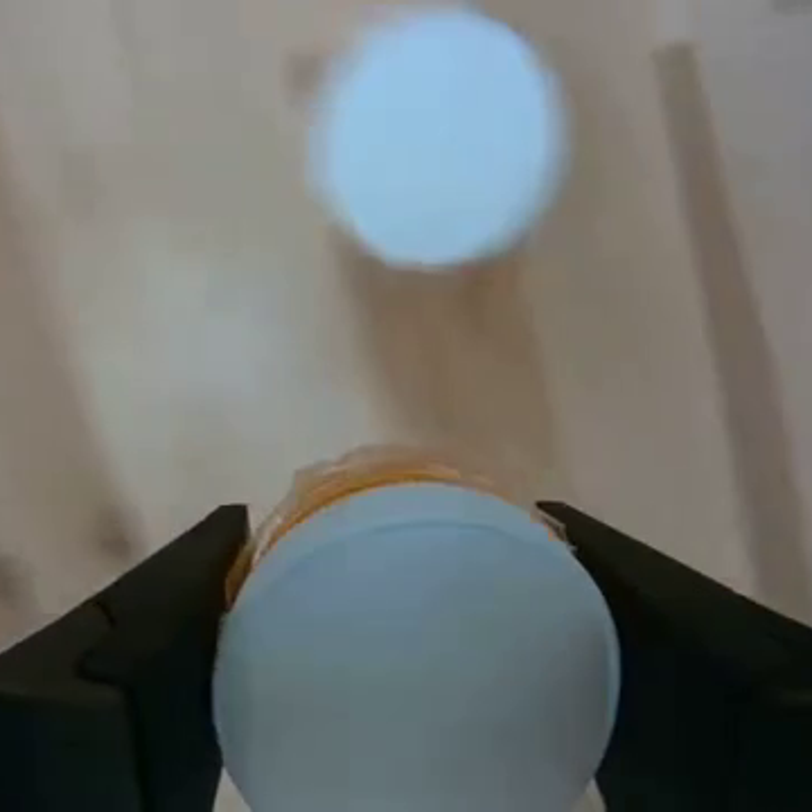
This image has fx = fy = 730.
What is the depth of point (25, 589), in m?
0.24
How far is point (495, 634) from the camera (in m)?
0.07
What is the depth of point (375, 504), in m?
0.07
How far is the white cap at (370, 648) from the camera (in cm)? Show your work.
True span ≈ 4.0 cm
Opposite edges: (219, 648), (616, 648)
Span in pixels = 616 - 219 = 397 px
Depth = focal length · true span / span in pixels = 730 · 4.0 / 397 = 7.4 cm
